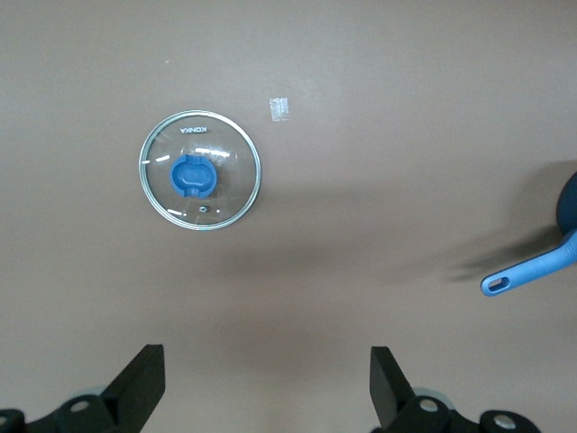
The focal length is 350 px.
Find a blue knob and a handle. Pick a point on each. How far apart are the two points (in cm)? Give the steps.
Blue knob: at (193, 173), depth ≈ 45.6 cm
Handle: at (560, 257), depth ≈ 45.4 cm
Difference in the image plane ≈ 49.3 cm
Depth difference = 45.6 - 45.4 = 0.2 cm
Straight-line distance = √(difference in the image plane² + depth difference²) = √(49.3² + 0.2²) = 49.3 cm
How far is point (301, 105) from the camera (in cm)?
48.5
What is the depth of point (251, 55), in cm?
46.7
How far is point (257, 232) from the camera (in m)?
0.528
